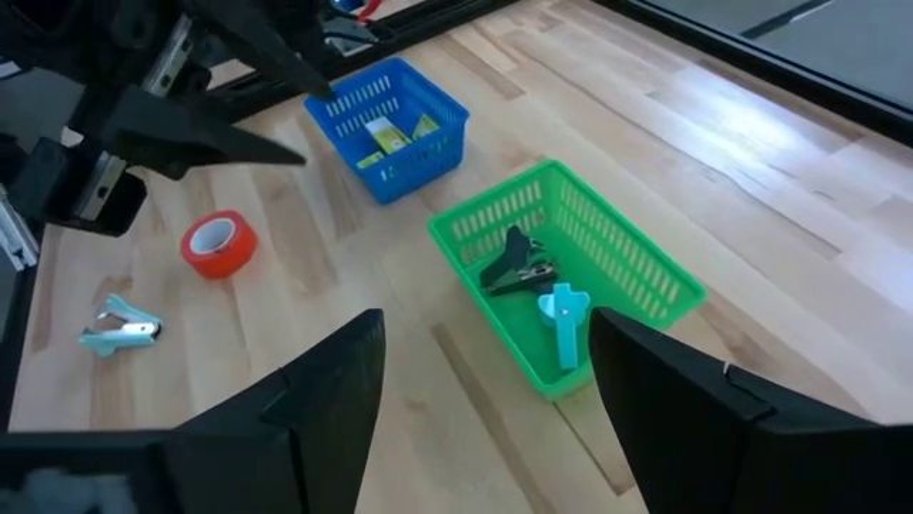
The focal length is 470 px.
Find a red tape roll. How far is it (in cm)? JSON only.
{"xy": [220, 237], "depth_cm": 42.9}
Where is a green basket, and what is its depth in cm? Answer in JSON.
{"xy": [616, 266], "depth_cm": 32.5}
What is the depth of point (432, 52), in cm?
60.9
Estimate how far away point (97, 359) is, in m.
0.38
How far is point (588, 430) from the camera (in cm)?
28.0
